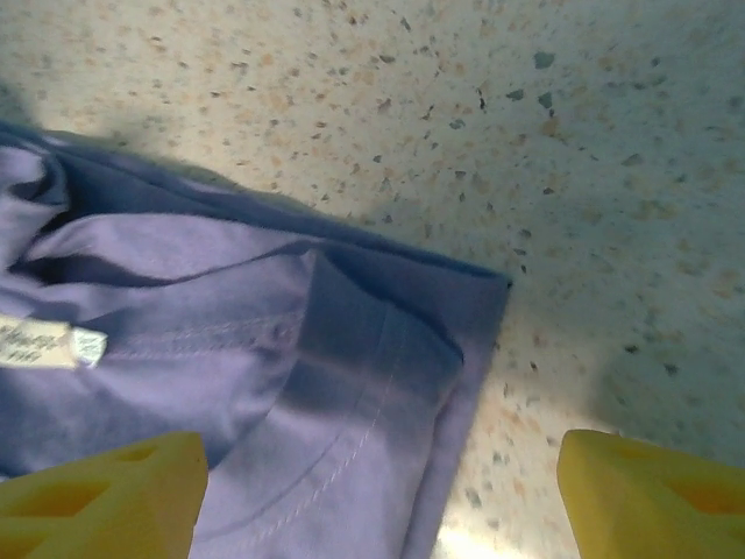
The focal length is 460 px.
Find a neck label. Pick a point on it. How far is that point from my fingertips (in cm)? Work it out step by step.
Where the fingertips would meet: pixel (381, 453), depth ≈ 9.3 cm
Neck label: pixel (44, 342), depth ≈ 13.2 cm
Forward = object depth - fingertip depth = 13.2 - 9.3 = 3.9 cm
Right of the fingertips ≈ -9.8 cm
Down from the fingertips ≈ -1.7 cm
Straight-line distance = √(forward² + right² + down²) = √(3.9² + (-9.8)² + (-1.7)²) = 10.7 cm
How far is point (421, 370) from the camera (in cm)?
10.5
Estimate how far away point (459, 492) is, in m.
0.115
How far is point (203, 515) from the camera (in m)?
0.117
